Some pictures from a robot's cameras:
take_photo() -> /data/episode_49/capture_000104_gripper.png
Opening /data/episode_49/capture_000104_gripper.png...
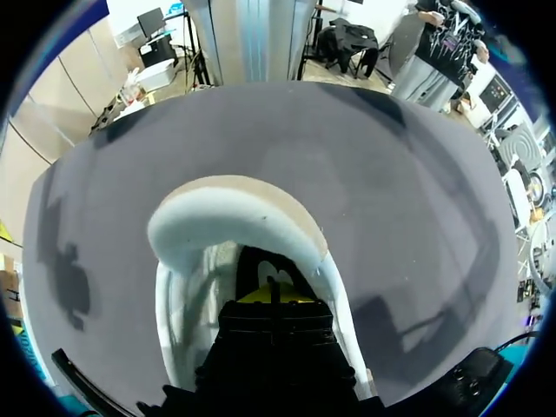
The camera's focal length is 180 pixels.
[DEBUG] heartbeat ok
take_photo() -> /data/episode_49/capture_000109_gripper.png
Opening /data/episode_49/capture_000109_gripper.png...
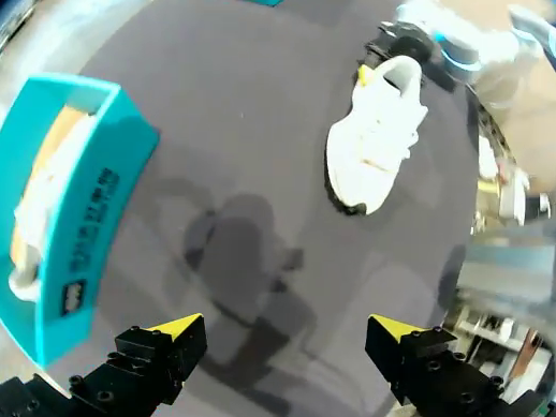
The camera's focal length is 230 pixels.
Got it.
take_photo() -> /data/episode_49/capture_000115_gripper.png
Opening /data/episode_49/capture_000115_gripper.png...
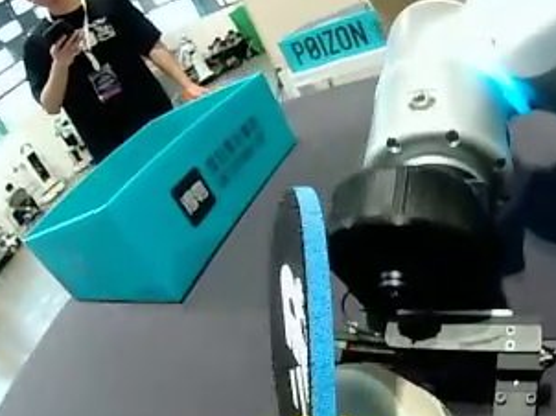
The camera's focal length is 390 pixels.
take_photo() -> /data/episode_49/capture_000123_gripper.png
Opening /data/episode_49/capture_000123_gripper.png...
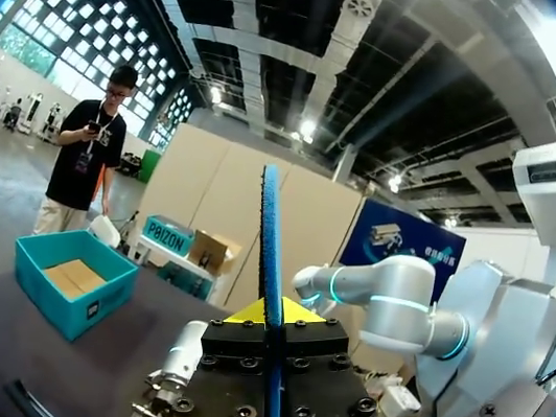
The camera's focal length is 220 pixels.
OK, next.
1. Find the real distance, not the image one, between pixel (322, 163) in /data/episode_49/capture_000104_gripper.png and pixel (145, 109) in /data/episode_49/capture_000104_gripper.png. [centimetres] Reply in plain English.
Best guess: 29.3 cm.
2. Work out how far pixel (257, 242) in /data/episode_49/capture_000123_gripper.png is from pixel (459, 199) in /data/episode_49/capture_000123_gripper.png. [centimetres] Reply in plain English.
roughly 696.0 cm
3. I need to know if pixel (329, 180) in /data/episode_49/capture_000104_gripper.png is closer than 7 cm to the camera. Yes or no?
no
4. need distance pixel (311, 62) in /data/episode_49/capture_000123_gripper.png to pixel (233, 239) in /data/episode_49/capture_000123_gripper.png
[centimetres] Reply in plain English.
About 418.8 cm.
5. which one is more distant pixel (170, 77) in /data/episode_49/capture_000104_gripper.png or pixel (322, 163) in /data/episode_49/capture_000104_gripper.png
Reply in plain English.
Pixel (170, 77) in /data/episode_49/capture_000104_gripper.png, by depth.
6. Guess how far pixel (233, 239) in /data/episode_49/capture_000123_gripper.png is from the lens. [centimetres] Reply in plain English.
Pixel (233, 239) in /data/episode_49/capture_000123_gripper.png sits about 232.0 cm away.
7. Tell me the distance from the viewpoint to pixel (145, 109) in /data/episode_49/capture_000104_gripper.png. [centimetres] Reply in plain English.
It's about 21.0 cm away.
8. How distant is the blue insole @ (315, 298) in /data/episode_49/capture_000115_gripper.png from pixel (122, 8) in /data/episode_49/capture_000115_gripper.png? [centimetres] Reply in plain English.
Estimated: 154.1 cm.
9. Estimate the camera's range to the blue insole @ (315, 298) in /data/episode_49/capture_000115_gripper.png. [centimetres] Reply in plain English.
I'd say 9.4 cm.
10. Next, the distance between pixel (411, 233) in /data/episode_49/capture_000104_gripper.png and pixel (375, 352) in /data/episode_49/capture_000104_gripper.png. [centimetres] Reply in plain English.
Best guess: 13.2 cm.
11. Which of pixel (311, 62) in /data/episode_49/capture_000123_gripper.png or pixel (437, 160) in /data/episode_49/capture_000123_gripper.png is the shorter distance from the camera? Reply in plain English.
Pixel (311, 62) in /data/episode_49/capture_000123_gripper.png is nearer.
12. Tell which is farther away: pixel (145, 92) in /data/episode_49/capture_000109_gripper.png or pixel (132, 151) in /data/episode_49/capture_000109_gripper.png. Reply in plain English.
My answer is pixel (145, 92) in /data/episode_49/capture_000109_gripper.png.
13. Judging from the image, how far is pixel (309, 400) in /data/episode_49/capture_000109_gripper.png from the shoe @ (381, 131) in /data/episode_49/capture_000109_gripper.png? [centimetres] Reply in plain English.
About 45.0 cm, straight-line.
